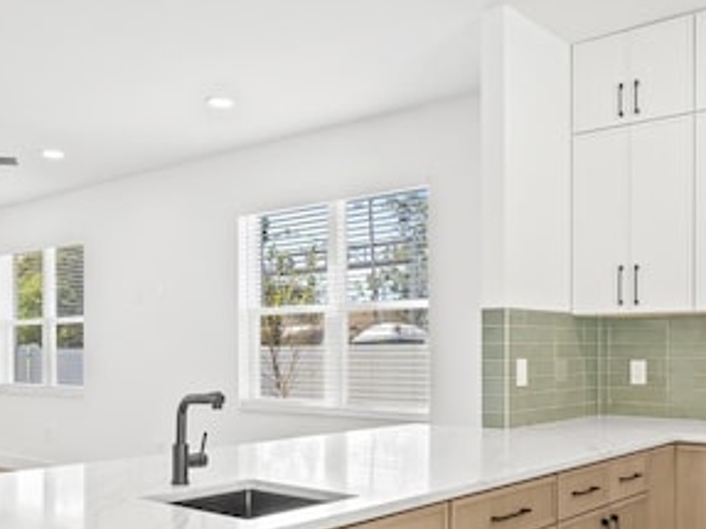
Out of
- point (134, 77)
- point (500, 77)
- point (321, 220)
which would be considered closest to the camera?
point (500, 77)

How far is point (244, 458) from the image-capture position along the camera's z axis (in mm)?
2536

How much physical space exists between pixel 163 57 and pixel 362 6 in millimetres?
1181

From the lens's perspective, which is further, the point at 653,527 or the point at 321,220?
the point at 321,220

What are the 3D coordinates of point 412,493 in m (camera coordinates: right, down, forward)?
(0.15, 0.57, 2.00)

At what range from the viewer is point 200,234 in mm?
6385

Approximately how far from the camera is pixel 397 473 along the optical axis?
7.54ft

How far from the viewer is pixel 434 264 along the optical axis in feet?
16.0

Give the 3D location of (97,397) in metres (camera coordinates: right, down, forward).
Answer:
(-2.23, 1.17, 7.20)

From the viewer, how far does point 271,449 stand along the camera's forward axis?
277cm

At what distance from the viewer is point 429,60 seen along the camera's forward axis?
4.27 m

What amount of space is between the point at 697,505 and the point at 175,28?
3056 millimetres

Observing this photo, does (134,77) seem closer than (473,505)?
No

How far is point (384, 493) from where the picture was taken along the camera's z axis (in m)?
2.00

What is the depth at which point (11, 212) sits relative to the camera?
8.44 m

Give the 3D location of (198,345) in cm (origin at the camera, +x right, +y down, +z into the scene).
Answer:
(-117, 63, 629)

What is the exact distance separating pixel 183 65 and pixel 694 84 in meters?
2.48

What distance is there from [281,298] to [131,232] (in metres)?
1.85

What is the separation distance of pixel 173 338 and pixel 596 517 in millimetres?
4373

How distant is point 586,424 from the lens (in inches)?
145

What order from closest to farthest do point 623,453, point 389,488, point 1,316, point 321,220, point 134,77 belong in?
point 389,488 → point 623,453 → point 134,77 → point 321,220 → point 1,316

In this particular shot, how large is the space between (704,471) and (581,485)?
31.6 inches
